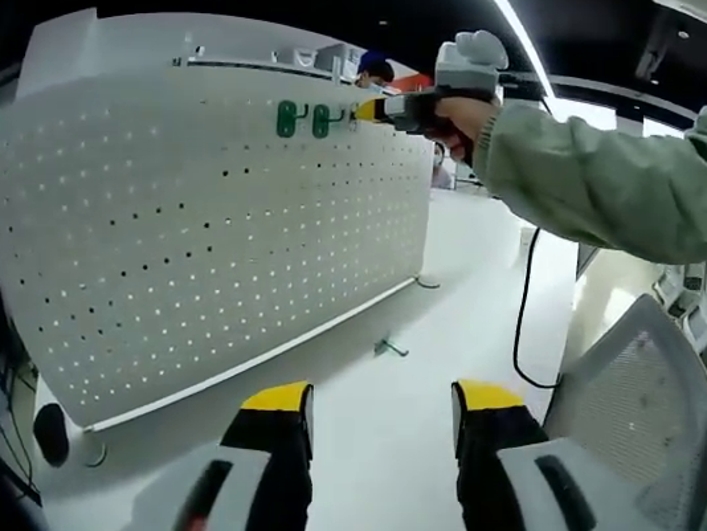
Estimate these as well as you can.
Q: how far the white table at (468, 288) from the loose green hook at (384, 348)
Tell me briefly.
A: roughly 11.2 inches
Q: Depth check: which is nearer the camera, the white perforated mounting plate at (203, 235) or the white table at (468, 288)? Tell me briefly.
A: Going with the white perforated mounting plate.
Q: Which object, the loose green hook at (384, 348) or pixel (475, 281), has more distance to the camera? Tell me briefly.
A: That's pixel (475, 281).
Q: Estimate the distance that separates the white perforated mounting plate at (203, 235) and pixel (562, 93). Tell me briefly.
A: Around 246.0 inches, point to point.
